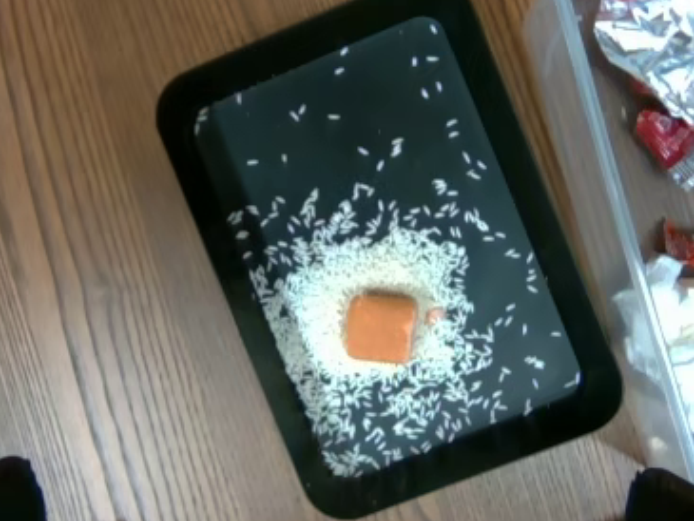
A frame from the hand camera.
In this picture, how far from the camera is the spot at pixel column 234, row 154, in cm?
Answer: ~38.4 centimeters.
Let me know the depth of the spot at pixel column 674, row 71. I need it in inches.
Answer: ~13.6 inches.
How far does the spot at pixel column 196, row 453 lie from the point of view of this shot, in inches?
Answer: ~15.4 inches.
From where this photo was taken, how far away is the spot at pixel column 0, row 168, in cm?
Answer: ~39.5 centimeters.
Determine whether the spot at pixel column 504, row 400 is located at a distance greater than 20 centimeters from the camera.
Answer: Yep.
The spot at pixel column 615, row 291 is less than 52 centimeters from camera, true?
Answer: Yep.
